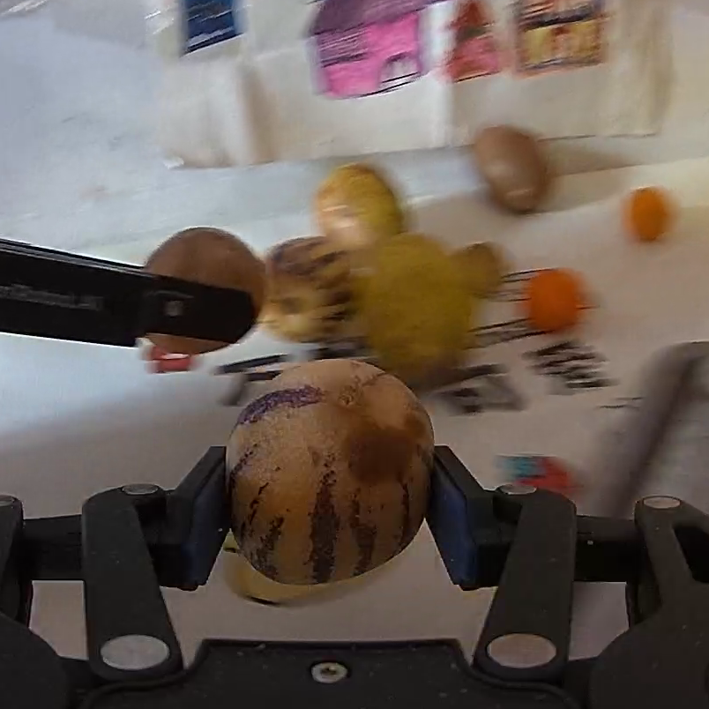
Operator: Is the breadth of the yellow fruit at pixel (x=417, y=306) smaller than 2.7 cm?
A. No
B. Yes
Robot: A.
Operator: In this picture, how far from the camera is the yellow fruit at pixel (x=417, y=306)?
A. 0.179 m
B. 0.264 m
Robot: B.
